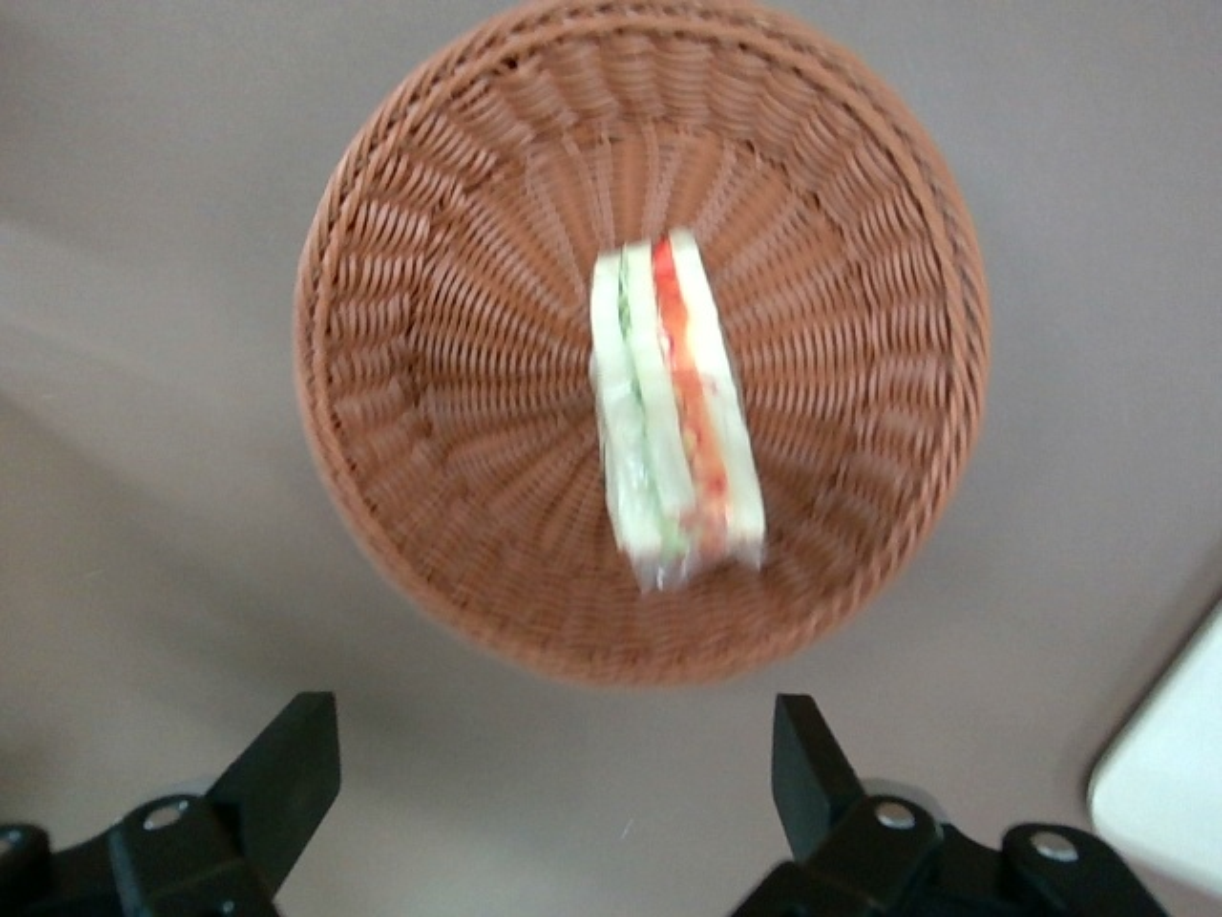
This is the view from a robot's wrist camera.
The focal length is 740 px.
Query: I need to know which is nearer the camera, the sandwich located at x=673, y=411 or the cream rectangular tray located at x=1169, y=776.
Result: The sandwich is closest.
Query: need distance the round reddish-brown wicker basket located at x=411, y=344 to the sandwich located at x=673, y=411
Result: Close to 15.8 centimeters.
Query: Jaw opening for the sandwich located at x=673, y=411?
Result: About 5.3 centimeters, judging by the image.
